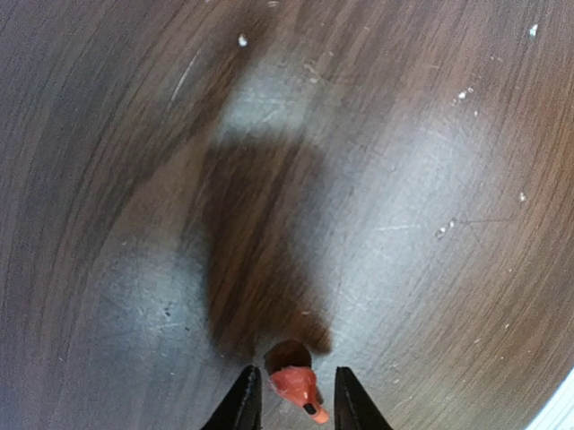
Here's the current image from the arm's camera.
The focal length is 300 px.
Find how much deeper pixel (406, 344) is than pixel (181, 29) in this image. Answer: Approximately 3 centimeters.
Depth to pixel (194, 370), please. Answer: Approximately 10 centimeters.
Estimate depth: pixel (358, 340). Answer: Approximately 10 centimeters.
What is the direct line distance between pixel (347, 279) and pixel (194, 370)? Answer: Approximately 7 centimeters.
